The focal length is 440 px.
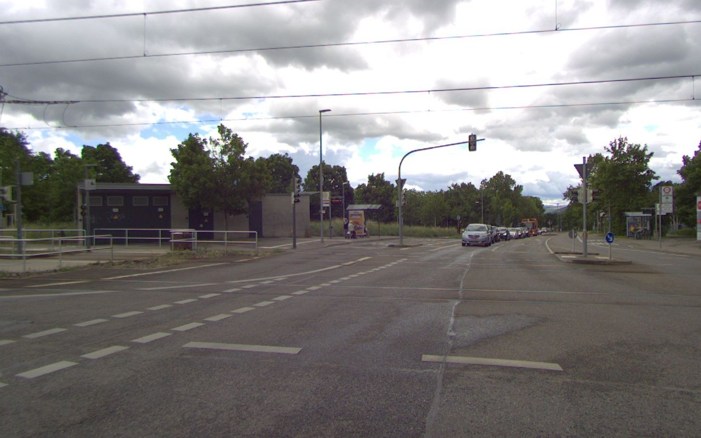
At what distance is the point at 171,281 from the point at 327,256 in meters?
7.85

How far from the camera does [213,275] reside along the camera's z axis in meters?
12.0

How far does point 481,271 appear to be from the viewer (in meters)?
13.0

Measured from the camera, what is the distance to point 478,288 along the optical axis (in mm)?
9967

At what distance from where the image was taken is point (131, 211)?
2973 centimetres

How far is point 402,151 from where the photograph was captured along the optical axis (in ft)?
88.5

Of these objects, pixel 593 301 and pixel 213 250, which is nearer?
pixel 593 301

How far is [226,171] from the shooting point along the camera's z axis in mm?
30050

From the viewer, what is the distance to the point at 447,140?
1030 inches

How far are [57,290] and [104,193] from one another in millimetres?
21942

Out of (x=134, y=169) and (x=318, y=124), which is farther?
(x=134, y=169)

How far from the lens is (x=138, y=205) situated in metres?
29.9

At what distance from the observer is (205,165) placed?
26.2m

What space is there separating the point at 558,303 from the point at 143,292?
834 cm

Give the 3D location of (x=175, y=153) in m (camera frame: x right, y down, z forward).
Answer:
(-11.12, -4.02, 28.04)

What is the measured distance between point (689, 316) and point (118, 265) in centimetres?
1505

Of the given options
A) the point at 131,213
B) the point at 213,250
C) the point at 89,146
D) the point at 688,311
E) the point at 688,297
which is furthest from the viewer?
the point at 89,146

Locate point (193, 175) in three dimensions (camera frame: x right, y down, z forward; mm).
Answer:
(-9399, -2504, 26318)

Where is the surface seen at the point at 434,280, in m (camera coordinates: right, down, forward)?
(2.15, 1.51, 11.27)

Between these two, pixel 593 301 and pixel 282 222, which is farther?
pixel 282 222

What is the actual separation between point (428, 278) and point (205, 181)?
18.3 m

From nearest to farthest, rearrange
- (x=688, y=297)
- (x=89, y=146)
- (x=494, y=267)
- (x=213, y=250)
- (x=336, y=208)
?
(x=688, y=297)
(x=494, y=267)
(x=213, y=250)
(x=89, y=146)
(x=336, y=208)

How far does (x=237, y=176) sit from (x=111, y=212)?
897cm
